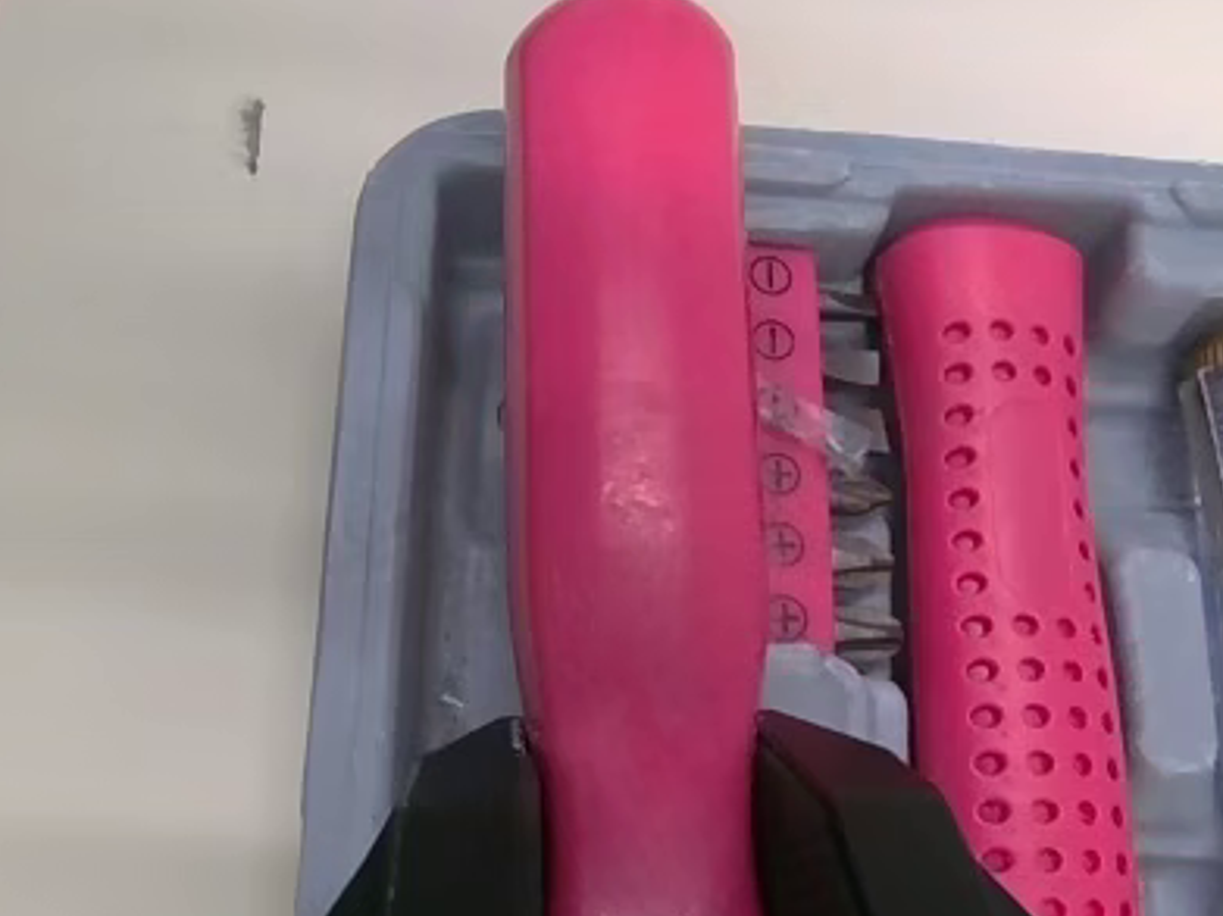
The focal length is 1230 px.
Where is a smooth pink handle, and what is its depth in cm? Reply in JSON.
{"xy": [639, 567], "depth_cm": 9.0}
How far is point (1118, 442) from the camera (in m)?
0.143
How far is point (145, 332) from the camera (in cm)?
14.6
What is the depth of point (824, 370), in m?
0.133
